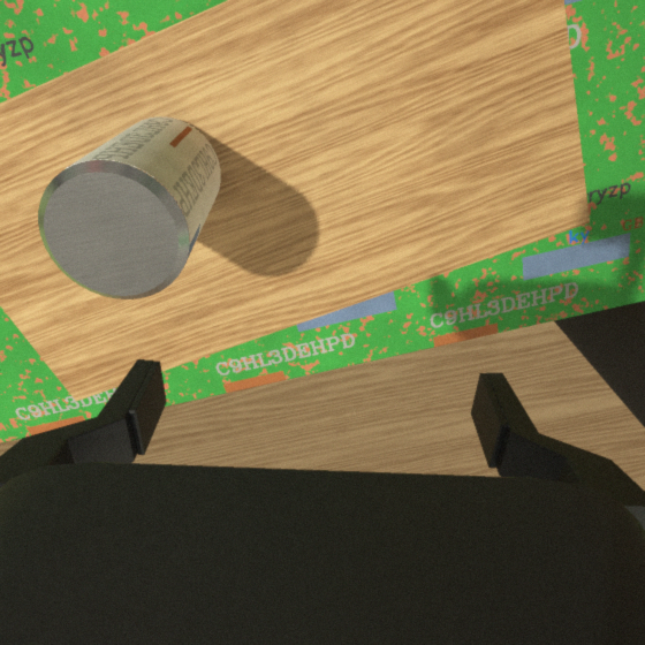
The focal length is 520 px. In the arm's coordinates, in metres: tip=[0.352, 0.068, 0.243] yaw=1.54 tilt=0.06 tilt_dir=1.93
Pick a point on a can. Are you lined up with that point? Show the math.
Can: at (131, 209)
Spot straight below the gripper: (306, 165)
Gap right in the picture ~ -0.077 m
Gap up in the picture ~ 0.009 m (measured in the arm's xy plane; from this camera angle, the point appears below the landing spot)
Picture right, in the arm's axes = (cos(yaw), sin(yaw)) = (cos(1.54), sin(1.54)) = (0.031, 1.000)
Picture up, in the arm's axes = (-sin(yaw), cos(yaw)) = (-1.000, 0.031)
Move = gap right * picture right + gap up * picture up = -0.077 * (0.031, 1.000) + 0.009 * (-1.000, 0.031) = (-0.011, -0.077) m
New position = tip + move = (0.352, 0.068) + (-0.011, -0.077) = (0.341, -0.009) m
Distance to move = sqrt((-0.011)**2 + (-0.077)**2) = 0.078 m
Lined up (within 0.02 m)? 0.078 >= 0.02, so no
